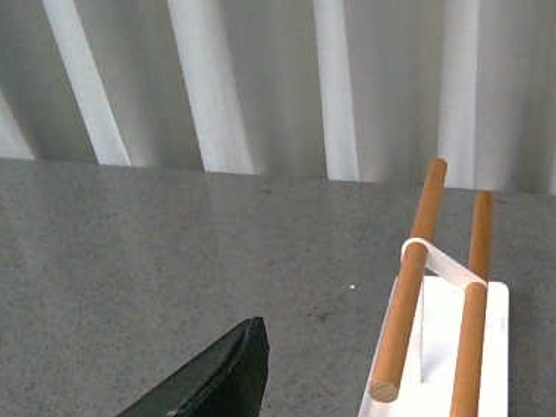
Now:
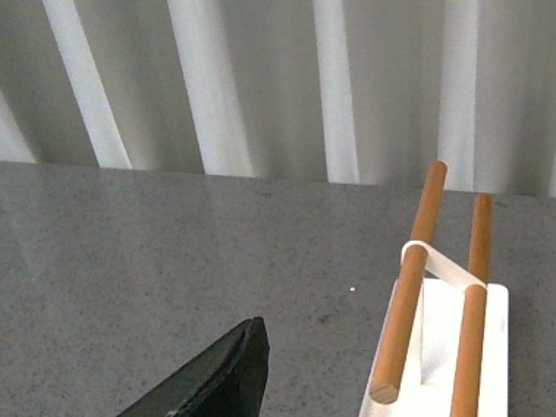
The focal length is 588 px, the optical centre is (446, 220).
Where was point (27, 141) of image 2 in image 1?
[25, 138]
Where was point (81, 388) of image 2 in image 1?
[80, 386]
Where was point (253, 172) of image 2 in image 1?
[252, 169]
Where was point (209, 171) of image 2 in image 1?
[208, 168]
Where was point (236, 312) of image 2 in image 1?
[236, 309]
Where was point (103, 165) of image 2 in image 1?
[102, 162]
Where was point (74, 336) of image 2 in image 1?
[72, 334]
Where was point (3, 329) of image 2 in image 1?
[2, 327]
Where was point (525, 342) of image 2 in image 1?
[526, 340]
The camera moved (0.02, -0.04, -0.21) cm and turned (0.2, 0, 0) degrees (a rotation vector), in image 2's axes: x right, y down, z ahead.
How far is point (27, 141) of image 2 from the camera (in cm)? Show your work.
In image 1: (25, 138)
Lens distortion: too large to triangulate
Estimated depth ≈ 75.0 cm
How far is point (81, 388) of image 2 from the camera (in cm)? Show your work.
In image 1: (80, 386)
Lens distortion: small
Without the rotation = (80, 386) rotated by (-0.2, 0, 0) degrees = (80, 388)
Parallax in x = 80 - 81 = -1 px, too small to triangulate
Estimated depth ≈ 44.0 cm
